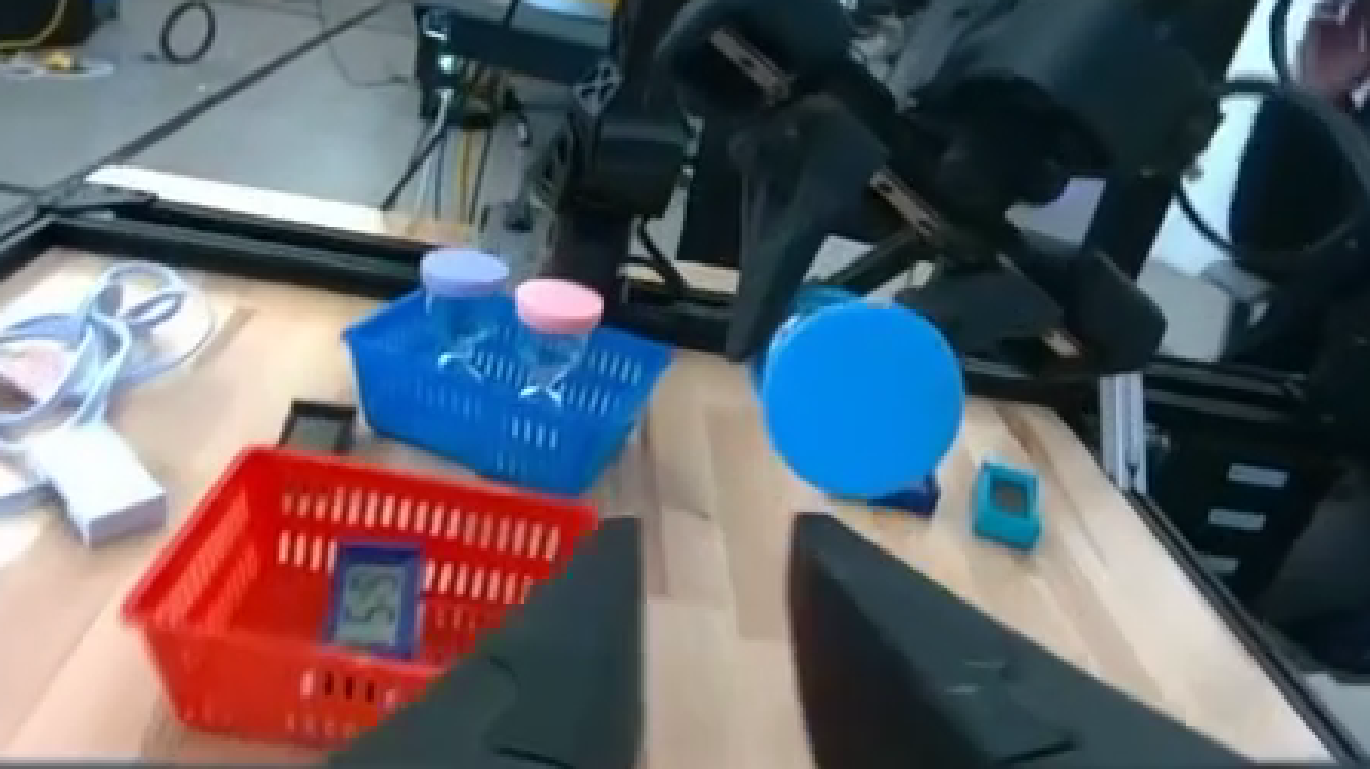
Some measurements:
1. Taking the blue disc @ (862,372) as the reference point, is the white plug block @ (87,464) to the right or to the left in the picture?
left
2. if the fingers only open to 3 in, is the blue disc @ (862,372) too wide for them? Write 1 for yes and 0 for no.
0
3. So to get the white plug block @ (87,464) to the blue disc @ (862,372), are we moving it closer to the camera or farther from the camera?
closer
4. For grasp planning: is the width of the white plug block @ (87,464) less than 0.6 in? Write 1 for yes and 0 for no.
0
